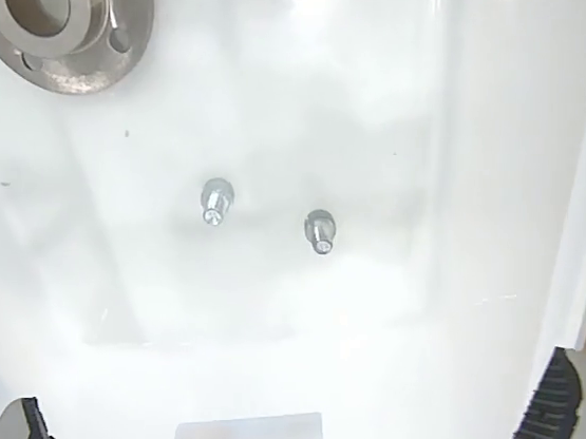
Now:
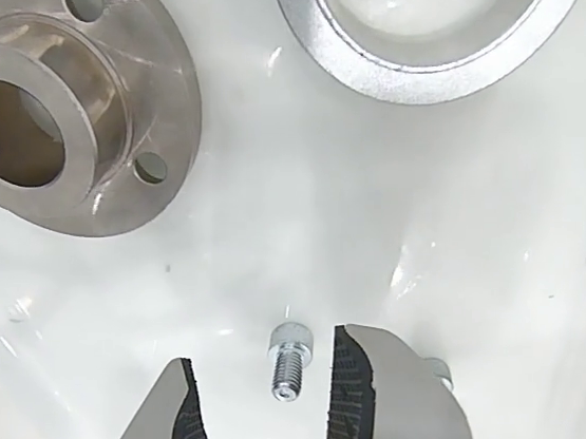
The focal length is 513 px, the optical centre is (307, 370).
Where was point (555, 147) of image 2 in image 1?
[380, 36]
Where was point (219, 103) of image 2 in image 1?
[164, 1]
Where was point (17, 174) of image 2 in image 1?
[36, 27]
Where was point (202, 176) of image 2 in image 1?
[152, 55]
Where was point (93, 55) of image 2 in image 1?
out of view
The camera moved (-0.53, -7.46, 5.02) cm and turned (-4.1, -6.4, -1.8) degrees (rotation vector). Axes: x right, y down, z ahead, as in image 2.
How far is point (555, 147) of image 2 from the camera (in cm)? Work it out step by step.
Same point in image 1: (380, 36)
Lens distortion: too large to triangulate
Estimated depth ≈ 10.2 cm
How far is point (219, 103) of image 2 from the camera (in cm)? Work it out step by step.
Same point in image 1: (164, 1)
Lens distortion: too large to triangulate
Estimated depth ≈ 10.2 cm
